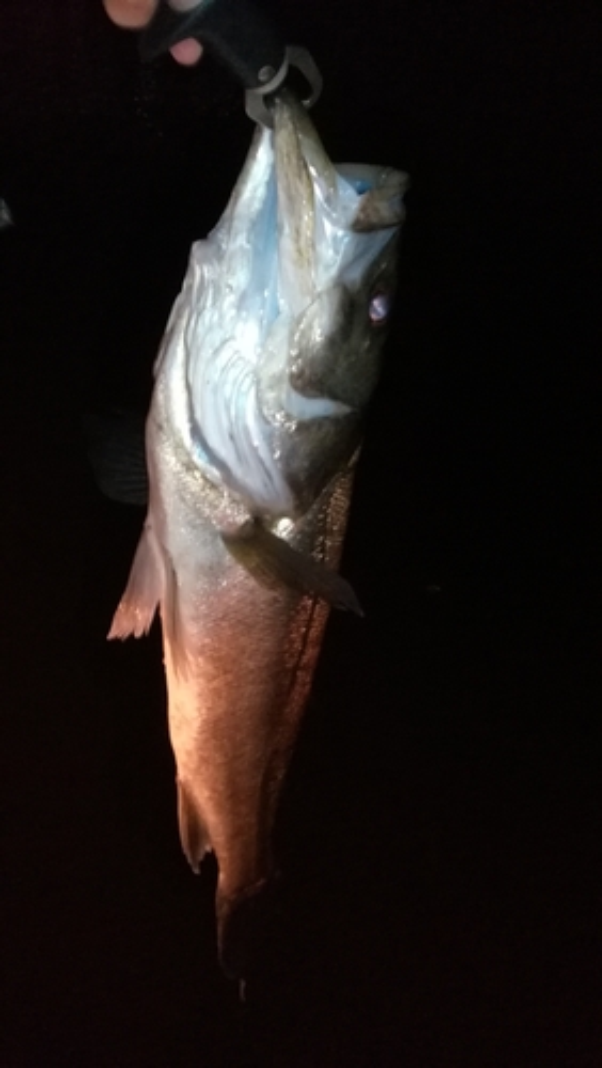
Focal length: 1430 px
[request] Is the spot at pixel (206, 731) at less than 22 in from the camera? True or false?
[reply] False
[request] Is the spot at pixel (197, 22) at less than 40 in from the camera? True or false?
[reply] True
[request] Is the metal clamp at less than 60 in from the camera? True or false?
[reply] True
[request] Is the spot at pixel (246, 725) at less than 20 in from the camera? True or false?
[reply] False
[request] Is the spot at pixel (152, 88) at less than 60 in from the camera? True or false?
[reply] True
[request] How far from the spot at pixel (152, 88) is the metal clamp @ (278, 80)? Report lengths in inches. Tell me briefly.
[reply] Roughly 10.5 in in a straight line.
